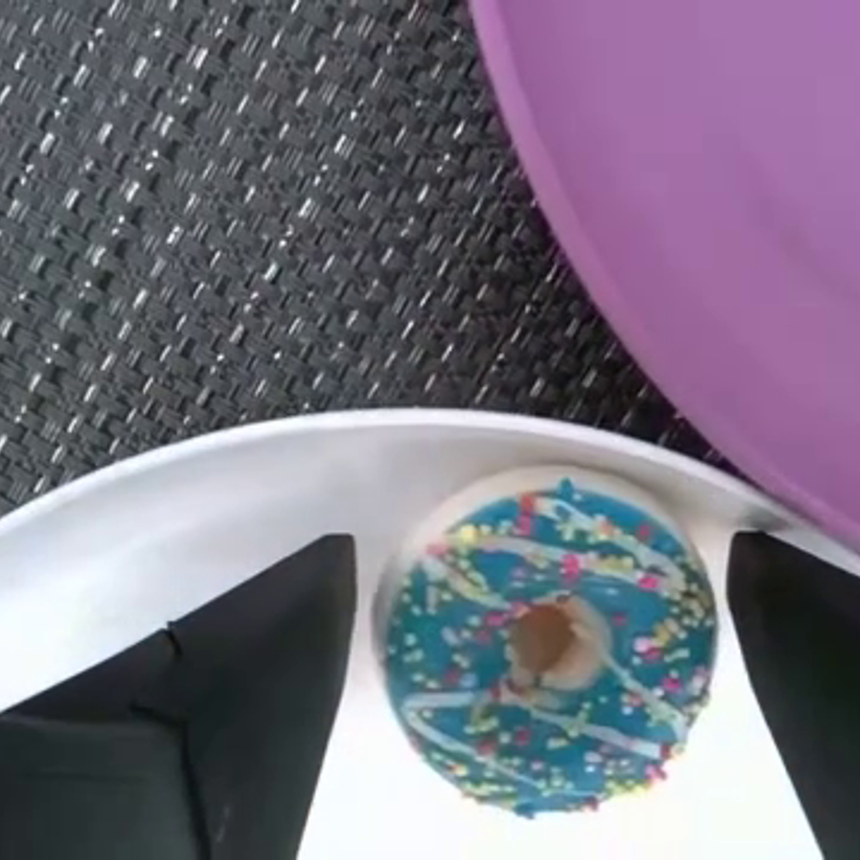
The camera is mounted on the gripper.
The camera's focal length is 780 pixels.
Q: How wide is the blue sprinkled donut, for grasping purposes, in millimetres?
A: 43
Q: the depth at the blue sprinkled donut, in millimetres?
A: 101
